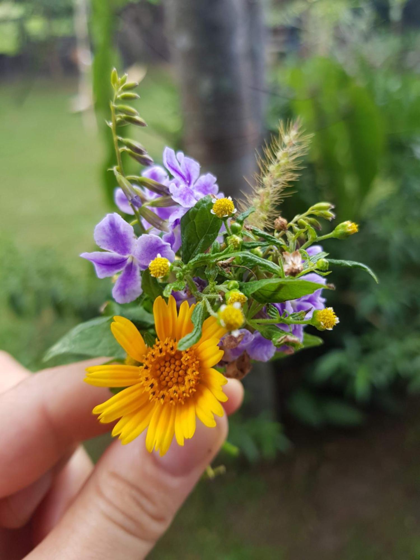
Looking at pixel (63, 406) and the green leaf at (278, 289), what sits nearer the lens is the green leaf at (278, 289).
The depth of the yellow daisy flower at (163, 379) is 14 centimeters.
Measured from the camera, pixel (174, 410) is 14 centimeters away.
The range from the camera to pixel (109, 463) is 20 centimeters.
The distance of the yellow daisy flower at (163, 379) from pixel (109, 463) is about 6 centimeters.
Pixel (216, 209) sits 14 centimeters from the camera.
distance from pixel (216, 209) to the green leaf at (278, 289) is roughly 2 centimeters
